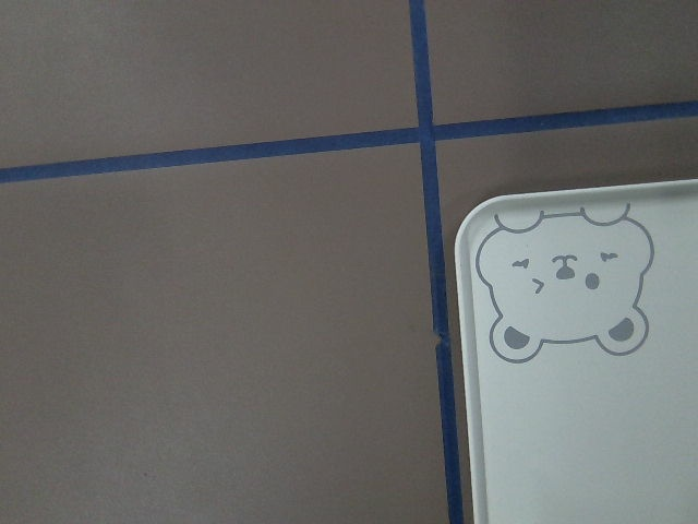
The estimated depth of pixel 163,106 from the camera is 340 mm.
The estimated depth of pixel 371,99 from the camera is 332 mm.
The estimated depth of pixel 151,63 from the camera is 339 mm.
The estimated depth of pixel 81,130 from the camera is 345 mm.
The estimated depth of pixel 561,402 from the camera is 337 mm.
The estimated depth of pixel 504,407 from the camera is 340 mm.
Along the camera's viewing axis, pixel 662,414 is 334 mm out.
